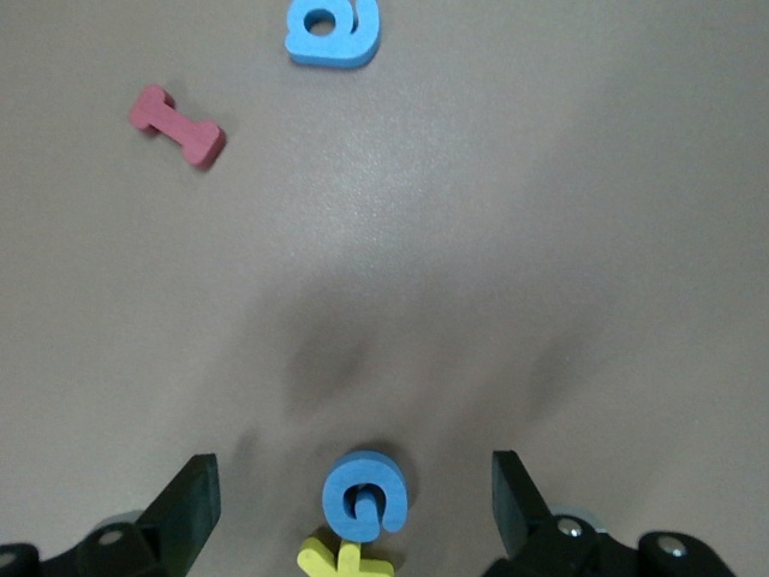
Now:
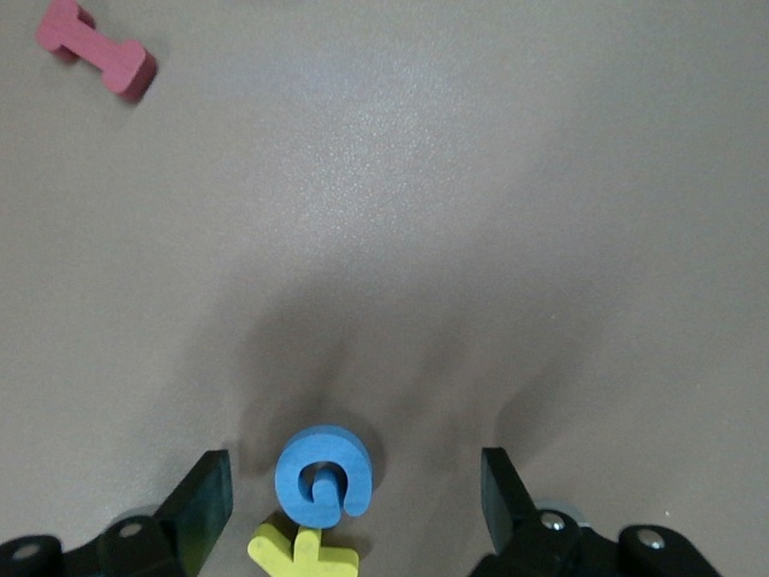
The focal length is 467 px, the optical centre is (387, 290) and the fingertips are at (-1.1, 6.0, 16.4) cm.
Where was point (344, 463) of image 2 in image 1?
[383, 485]
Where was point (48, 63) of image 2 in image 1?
[135, 138]
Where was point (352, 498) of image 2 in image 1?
[390, 515]
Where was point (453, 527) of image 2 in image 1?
[478, 542]
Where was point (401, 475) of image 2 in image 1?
[433, 494]
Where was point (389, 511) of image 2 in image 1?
[422, 527]
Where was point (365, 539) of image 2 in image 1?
[400, 552]
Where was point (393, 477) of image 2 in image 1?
[425, 497]
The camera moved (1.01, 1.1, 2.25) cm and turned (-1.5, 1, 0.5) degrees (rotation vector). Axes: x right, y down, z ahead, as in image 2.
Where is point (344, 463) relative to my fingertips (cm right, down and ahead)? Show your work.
Same point in image 1: (383, 485)
Lens distortion: small
With the camera's turn undone = (383, 485) rotated by (1.5, -1, -0.5) degrees = (377, 471)
Parallax in x = 377 - 344 = 33 px
Pixels from centre = 377 - 387 = -10 px
Depth = (focal length · move right - pixels from centre · move ahead) / parallax = (467 · 1.01 - (-10) · 2.25) / 33 = (471.67 - (-22.5)) / 33 = 494.17 / 33 = 15.0 cm
Right of the camera = (x - centre x) · depth / focal length = (344 - 387) · 15.0 / 467 = -1.4 cm
Down from the camera = (y - centre y) · depth / focal length = (463 - 290) · 15.0 / 467 = 5.6 cm
From the fingertips = (right, down, depth) - fingertips = (-1.4, 5.6, 15.0) - (-1.1, 6.0, 16.4) = (-0.3, -0.4, -1.4) cm
Between the fingers? yes
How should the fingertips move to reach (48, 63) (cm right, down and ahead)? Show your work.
Same point in image 1: (135, 138)
Lens distortion: small
With the camera's turn undone = (135, 138) rotated by (1.5, -1, -0.5) degrees = (121, 125)
Parallax in x = 121 - 48 = 73 px
Pixels from centre = 121 - 387 = -266 px
Depth = (focal length · move right - pixels from centre · move ahead) / parallax = (467 · 1.01 - (-266) · 2.25) / 73 = (471.67 - (-598.5)) / 73 = 1070.17 / 73 = 14.7 cm
Right of the camera ≈ -10.8 cm
Down from the camera ≈ -7.3 cm
From the fingertips = (right, down, depth) - fingertips = (-10.8, -7.3, 14.7) - (-1.1, 6.0, 16.4) = (-9.7, -13.3, -1.7) cm
Between the fingers? no
